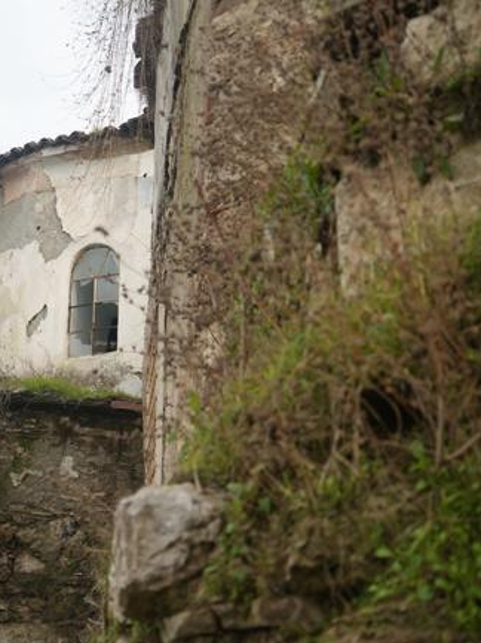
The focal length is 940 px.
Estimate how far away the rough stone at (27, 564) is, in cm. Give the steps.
Edge pixels: (14, 566), (45, 566)
Actual size ≈ 25.6 cm
Size in the image = 45 − 14 = 31 px
Depth = focal length × actual size / size in the image = 940 × 25.6 / 31 = 776.3 cm
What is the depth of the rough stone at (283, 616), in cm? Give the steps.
Edge pixels: (250, 609), (324, 617)
Actual size ≈ 16.5 cm
Size in the image = √((324 − 250)² + (617 − 609)²) = 74 px
Depth = focal length × actual size / size in the image = 940 × 16.5 / 74 = 209.6 cm
